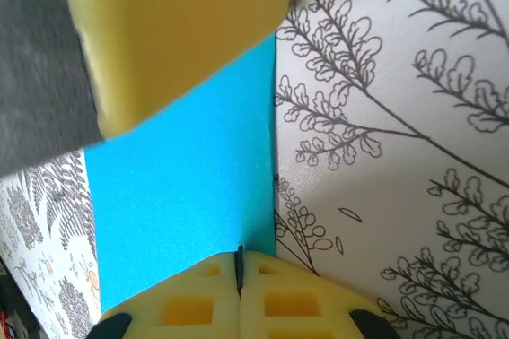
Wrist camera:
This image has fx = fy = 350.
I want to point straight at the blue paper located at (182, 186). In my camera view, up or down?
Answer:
Up
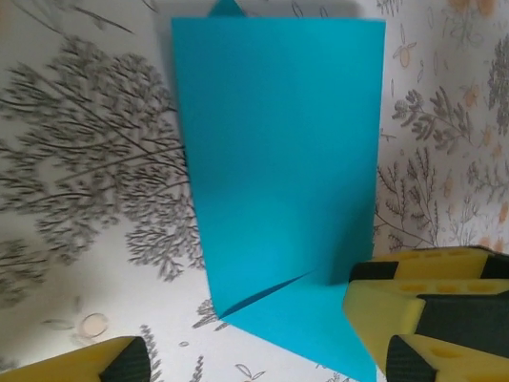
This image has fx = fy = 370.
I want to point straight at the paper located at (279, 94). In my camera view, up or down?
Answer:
Up
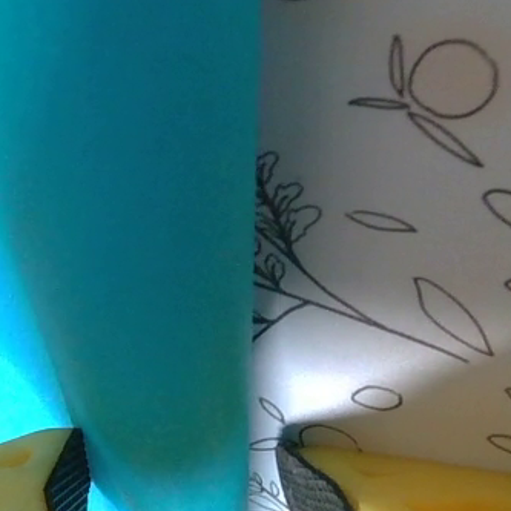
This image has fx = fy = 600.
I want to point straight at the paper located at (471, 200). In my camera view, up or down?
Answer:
Up
